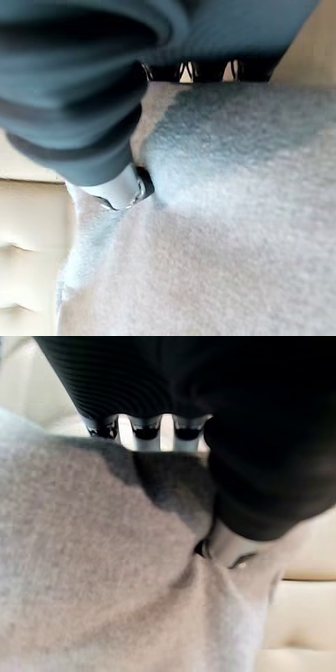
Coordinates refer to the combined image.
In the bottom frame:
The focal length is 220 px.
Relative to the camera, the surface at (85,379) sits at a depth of eight centimetres.
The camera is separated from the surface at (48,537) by nine centimetres.
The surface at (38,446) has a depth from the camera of nine centimetres.
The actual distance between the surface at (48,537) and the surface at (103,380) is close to six centimetres.
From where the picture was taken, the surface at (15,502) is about nine centimetres away.
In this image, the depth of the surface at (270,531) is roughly eight centimetres.
